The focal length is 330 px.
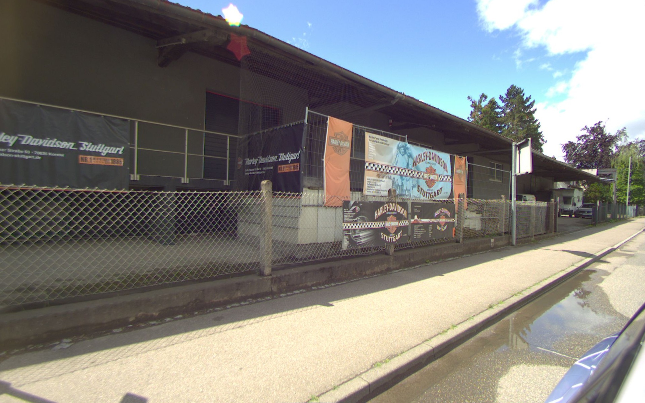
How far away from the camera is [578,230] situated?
1760 cm

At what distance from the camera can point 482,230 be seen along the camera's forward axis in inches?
462

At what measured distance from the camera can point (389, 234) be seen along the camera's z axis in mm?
6339

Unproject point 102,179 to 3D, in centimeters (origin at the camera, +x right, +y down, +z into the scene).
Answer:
(-405, -33, 627)

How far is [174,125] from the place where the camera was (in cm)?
719

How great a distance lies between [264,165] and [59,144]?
3.68 meters

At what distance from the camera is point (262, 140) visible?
7341 mm

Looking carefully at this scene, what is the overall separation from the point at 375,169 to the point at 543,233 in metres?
9.87

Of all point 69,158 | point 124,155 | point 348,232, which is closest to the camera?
point 348,232

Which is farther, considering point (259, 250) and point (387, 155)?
point (387, 155)

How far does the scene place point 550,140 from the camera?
5764 centimetres

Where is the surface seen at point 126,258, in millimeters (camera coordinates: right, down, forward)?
(-3345, 1018, 5812)

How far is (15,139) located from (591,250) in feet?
47.8

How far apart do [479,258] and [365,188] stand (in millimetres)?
3258

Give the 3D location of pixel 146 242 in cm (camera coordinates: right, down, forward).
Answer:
(-375, 95, 729)

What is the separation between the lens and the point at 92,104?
7.56m

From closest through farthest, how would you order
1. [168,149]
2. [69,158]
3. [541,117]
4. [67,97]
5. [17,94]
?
[69,158] < [17,94] < [67,97] < [168,149] < [541,117]

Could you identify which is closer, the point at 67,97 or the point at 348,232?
the point at 348,232

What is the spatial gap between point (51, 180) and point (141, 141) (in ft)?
8.77

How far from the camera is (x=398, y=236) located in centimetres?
652

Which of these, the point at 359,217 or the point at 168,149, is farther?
the point at 168,149

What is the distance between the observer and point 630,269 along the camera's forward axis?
8109 millimetres

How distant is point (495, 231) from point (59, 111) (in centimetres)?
1276
